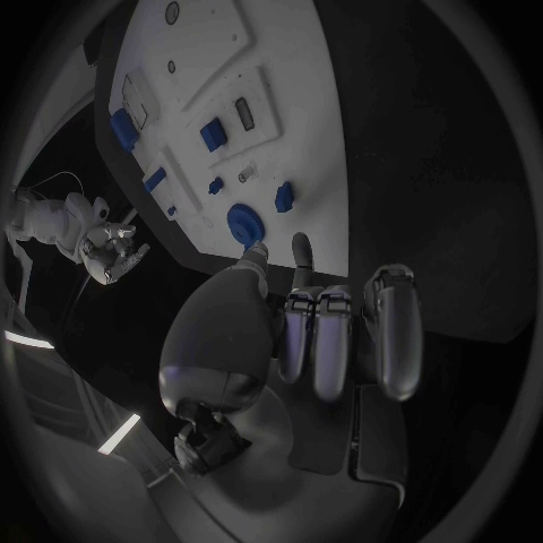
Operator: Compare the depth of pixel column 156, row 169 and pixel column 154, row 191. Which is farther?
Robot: Pixel column 154, row 191.
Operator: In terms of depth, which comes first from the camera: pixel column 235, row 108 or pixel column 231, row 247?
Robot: Pixel column 235, row 108.
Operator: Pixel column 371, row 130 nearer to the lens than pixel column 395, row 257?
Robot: Yes.
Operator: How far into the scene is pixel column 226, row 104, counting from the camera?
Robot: Approximately 4 in.
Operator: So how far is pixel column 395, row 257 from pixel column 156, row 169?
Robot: Approximately 15 in.
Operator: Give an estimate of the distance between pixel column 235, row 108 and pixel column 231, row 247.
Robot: Approximately 9 in.
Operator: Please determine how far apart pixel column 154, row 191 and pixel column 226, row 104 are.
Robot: Approximately 10 in.
